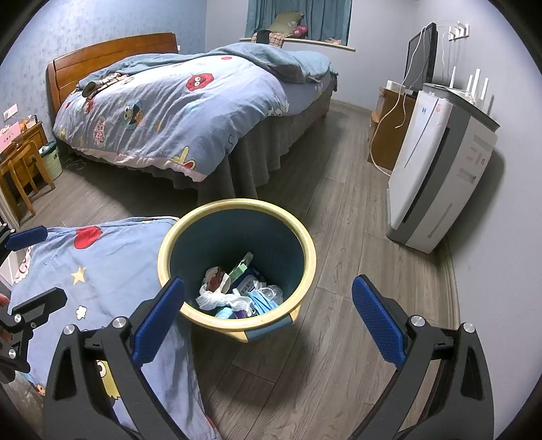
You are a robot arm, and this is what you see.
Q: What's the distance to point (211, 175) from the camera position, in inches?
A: ~20.8 inches.
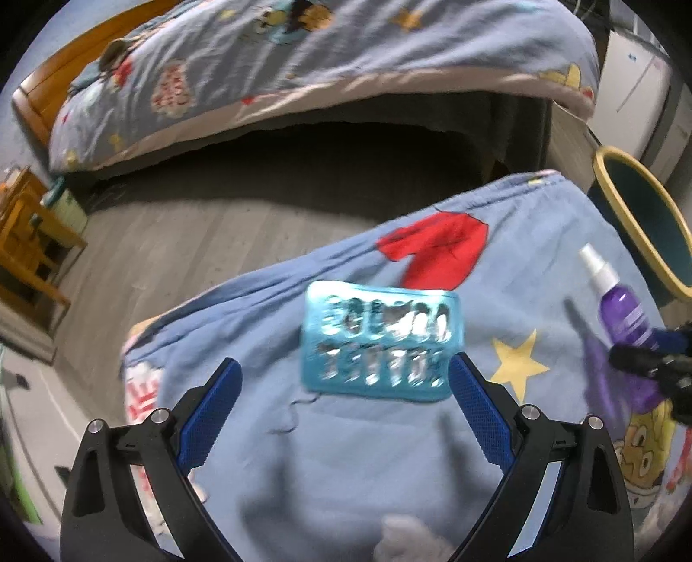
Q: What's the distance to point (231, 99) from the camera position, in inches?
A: ~15.7 inches.
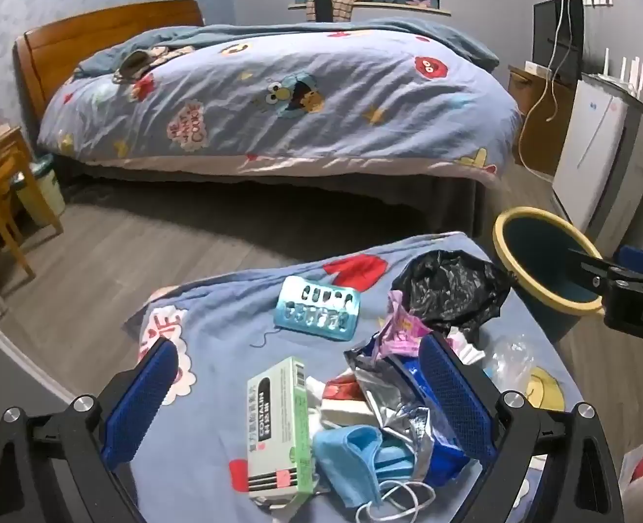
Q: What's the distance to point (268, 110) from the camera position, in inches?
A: ~25.8 inches.
